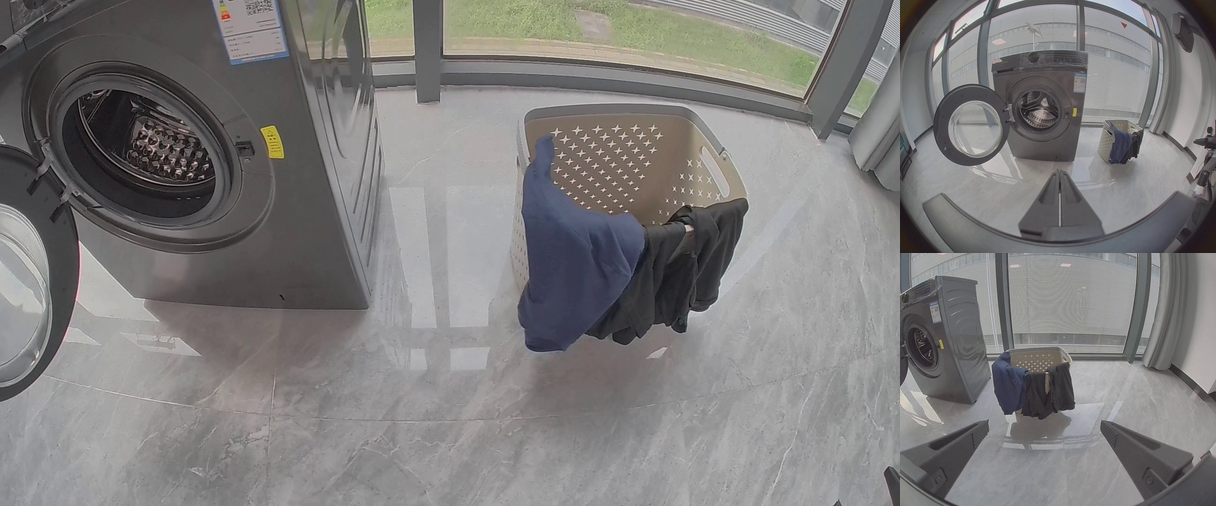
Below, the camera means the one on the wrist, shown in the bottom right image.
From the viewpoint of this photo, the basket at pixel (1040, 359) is 80.1 cm away.
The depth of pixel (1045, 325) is 120.5 cm.
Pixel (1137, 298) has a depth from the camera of 104.0 cm.
